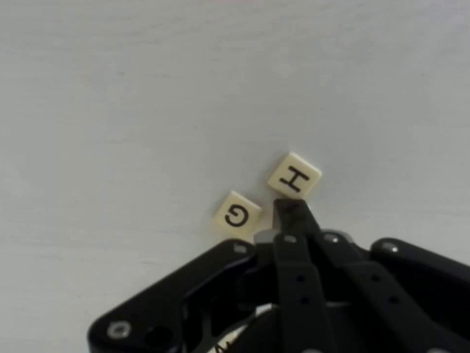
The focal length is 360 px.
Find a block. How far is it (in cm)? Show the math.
Pixel: (295, 177)
Opposite edges: (278, 166), (311, 188)
Size in the image = √((311 − 278)² + (188 − 166)²) = 40 px
True size ≈ 1.9 cm
Depth = focal length × true size ÷ size in the image = 360 × 1.9 ÷ 40 = 17.1 cm
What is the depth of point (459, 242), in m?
0.176
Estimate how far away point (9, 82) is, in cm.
16.1
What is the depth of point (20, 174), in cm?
17.7
